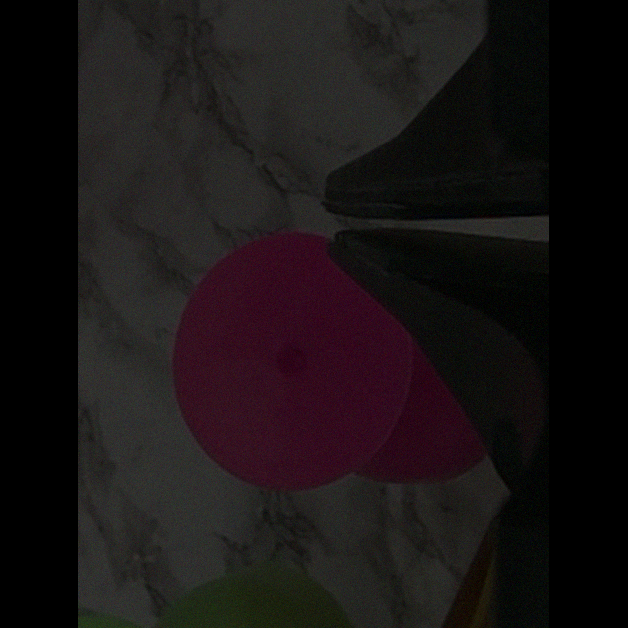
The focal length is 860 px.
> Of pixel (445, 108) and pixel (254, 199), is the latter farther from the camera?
Yes
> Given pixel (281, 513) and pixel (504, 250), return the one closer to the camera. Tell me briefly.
The nearer to the camera, of pixel (281, 513) and pixel (504, 250), is pixel (504, 250).
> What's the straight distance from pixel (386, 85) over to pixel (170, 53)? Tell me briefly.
Taking depth into account, pixel (386, 85) and pixel (170, 53) are 17.1 cm apart.
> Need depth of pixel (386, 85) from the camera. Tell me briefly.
In this image, the depth of pixel (386, 85) is roughly 56.7 cm.
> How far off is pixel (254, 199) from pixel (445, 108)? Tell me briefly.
The distance separating pixel (445, 108) and pixel (254, 199) is roughly 49.2 cm.
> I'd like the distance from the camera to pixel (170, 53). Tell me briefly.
From where the picture was taken, pixel (170, 53) is about 62.3 cm away.
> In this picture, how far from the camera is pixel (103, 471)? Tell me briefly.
The distance from the camera to pixel (103, 471) is 56.5 cm.
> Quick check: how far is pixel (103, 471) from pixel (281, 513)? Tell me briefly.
From pixel (103, 471) to pixel (281, 513) it is 12.3 cm.
